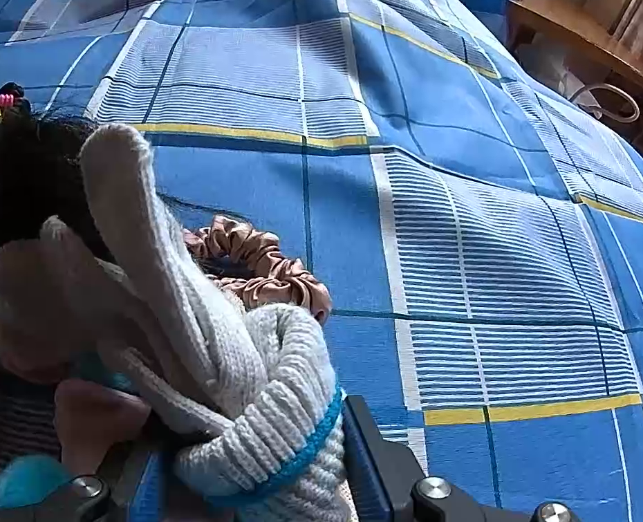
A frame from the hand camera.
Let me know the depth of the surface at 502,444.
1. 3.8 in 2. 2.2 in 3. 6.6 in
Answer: 3
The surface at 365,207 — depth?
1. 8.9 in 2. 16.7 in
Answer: 1
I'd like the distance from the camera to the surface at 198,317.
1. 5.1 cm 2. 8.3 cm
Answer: 2
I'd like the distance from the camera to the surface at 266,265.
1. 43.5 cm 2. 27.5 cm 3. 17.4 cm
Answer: 3
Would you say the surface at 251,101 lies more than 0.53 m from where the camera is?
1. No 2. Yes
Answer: 1
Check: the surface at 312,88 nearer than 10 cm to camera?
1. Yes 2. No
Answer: 2
